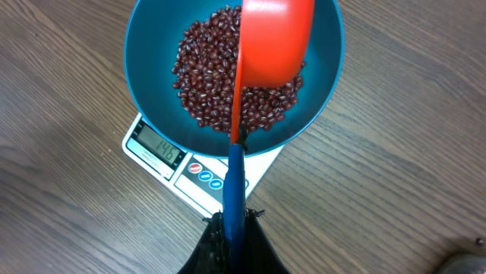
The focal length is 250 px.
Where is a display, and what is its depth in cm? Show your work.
Position in the image: (168, 152)
Edge pixels: (140, 132), (176, 158)
Apparent size = sqrt((176 - 140)^2 + (158 - 132)^2) = 44 px
True size ≈ 5.1 cm
Distance from the camera = focal length * true size / apparent size = 250 * 5.1 / 44 = 29.0 cm
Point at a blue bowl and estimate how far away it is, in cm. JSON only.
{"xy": [161, 19], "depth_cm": 21.8}
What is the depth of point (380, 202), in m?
0.256
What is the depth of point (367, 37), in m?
0.266
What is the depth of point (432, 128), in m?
0.253
